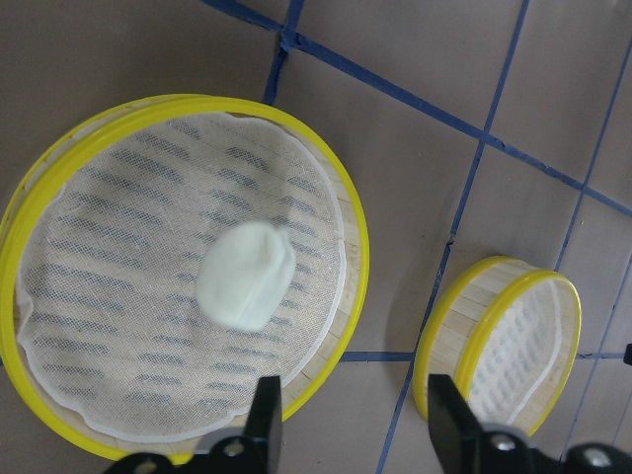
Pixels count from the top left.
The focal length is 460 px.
Relative to the camera, the spot at <147, 396> sits at a depth of 29 cm.
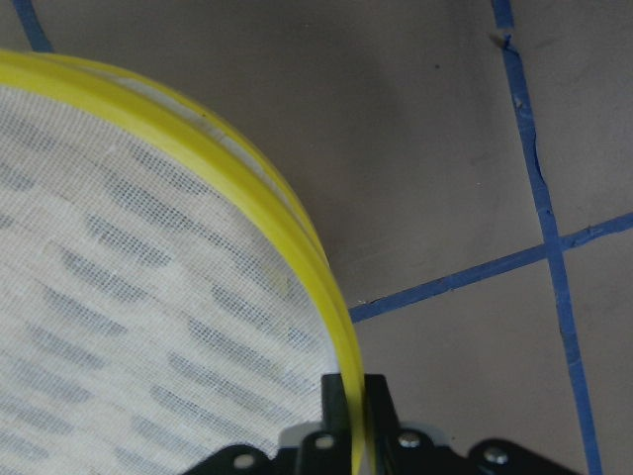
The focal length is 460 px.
Relative to the camera, the spot at <387, 64> sits at a depth of 26 cm.
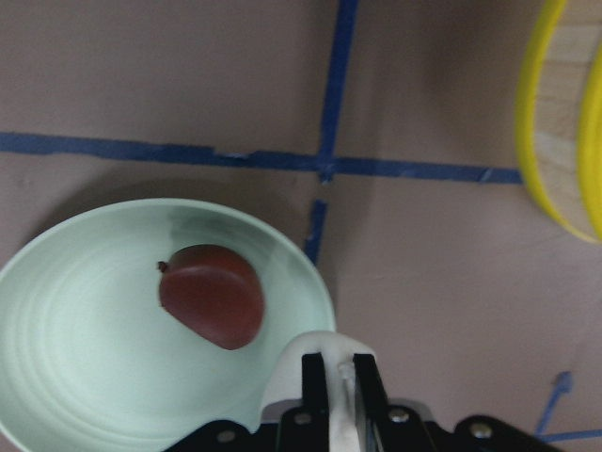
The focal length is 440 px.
Relative to the camera, the spot at <96, 277> sits at a depth of 25 cm.
